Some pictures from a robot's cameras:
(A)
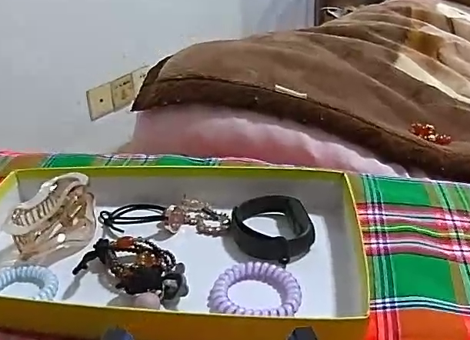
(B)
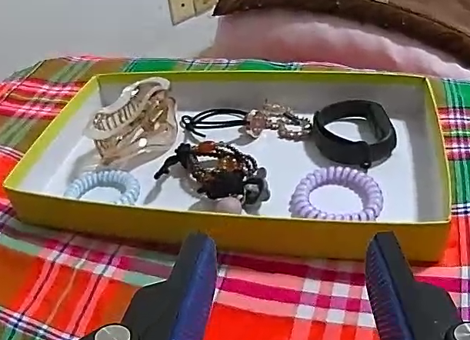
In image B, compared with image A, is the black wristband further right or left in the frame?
right
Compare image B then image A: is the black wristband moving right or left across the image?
left
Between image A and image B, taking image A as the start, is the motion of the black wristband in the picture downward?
no
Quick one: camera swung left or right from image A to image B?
left
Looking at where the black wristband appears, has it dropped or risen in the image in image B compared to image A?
risen
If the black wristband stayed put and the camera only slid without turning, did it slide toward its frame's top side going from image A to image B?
no
